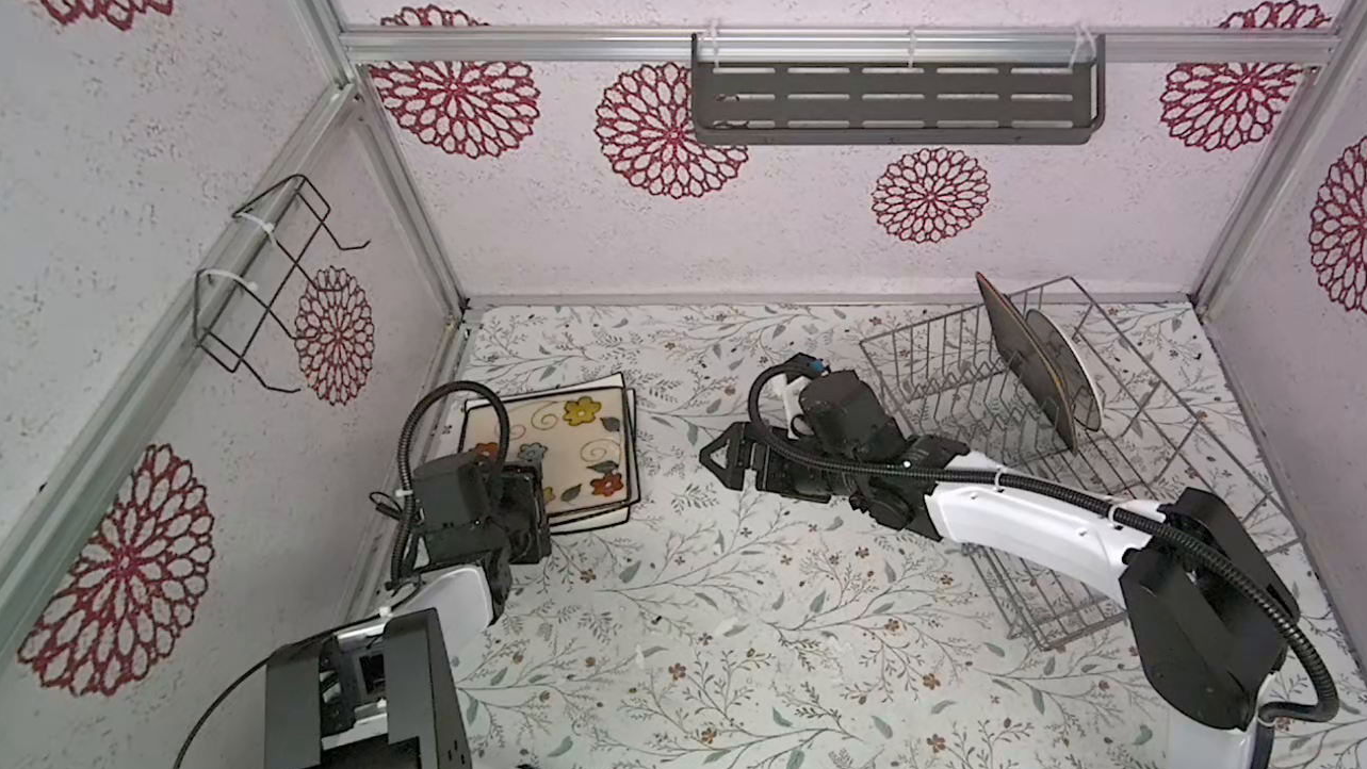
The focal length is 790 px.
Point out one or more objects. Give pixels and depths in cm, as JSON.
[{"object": "grey round plate", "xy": [1070, 366], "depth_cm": 93.5}, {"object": "chrome wire dish rack", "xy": [1037, 379], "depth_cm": 106.2}]
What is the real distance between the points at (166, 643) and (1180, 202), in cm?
130.3
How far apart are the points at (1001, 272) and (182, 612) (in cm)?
110.4
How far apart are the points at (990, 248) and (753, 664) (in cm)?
71.0
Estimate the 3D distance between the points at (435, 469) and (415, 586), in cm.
17.2
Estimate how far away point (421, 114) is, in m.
1.023
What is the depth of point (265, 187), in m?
0.820
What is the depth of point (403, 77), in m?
0.984
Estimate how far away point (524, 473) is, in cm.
84.5
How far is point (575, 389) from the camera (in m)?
1.102
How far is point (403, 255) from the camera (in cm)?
115.5
